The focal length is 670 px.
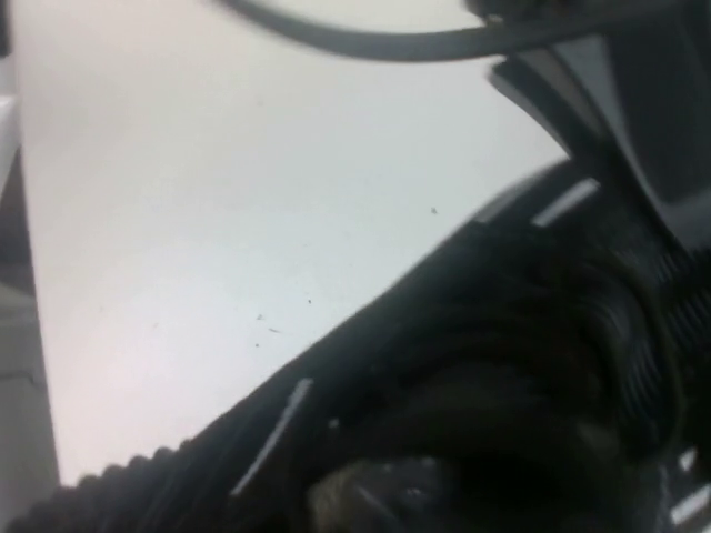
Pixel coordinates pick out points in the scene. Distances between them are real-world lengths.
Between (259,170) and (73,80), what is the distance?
0.133 metres

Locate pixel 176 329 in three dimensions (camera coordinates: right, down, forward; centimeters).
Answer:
(-10.3, 3.4, 40.5)

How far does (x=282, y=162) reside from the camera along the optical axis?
43.1cm

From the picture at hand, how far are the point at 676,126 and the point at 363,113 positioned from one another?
0.922 feet

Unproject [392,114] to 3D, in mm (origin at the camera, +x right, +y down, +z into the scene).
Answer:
(31, -105, 442)

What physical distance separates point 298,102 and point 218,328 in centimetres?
15.6

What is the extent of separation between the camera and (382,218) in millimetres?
427

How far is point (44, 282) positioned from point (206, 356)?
107mm

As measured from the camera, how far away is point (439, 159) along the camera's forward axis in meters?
0.437

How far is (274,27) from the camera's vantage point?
17.72 inches

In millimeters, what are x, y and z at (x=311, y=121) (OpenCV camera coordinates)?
(-22, -100, 438)

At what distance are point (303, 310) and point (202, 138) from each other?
0.130 meters

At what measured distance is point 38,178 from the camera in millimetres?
420

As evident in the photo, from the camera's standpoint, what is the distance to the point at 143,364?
40.0cm

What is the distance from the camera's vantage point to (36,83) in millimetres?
432

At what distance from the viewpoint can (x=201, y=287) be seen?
0.411m

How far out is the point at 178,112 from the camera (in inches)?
17.07

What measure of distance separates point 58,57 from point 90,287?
15.4 cm
